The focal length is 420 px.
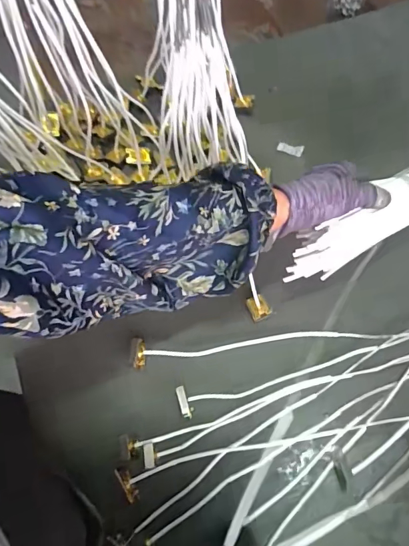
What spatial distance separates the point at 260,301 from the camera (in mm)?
550

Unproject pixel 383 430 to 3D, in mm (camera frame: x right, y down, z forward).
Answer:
(217, 190, 469)

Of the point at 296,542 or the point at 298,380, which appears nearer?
the point at 296,542

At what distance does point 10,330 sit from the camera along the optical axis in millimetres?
295

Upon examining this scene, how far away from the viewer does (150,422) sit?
51.3cm

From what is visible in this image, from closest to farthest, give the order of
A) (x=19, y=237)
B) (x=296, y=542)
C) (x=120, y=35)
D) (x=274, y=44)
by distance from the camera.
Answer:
(x=19, y=237)
(x=296, y=542)
(x=274, y=44)
(x=120, y=35)

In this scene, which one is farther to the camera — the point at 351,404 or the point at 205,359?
the point at 205,359

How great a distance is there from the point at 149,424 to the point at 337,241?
1.013 ft

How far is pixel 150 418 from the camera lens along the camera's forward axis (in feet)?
1.690

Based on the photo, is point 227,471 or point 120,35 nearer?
point 227,471

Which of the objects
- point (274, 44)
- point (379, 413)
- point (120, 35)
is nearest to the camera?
point (379, 413)

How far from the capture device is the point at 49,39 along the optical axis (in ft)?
1.684

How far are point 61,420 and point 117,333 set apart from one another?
121 mm

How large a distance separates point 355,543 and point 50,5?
2.204 ft

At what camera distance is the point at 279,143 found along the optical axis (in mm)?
669

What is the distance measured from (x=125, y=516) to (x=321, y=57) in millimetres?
775

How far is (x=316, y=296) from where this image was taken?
0.547m

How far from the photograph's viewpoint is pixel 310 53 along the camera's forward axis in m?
0.751

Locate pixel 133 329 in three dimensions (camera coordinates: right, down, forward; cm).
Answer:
(-8.7, 7.4, 56.2)

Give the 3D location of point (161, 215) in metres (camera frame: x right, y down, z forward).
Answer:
(-0.031, -0.046, 0.353)

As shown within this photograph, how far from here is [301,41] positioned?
75.9cm

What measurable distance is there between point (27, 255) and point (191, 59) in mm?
259
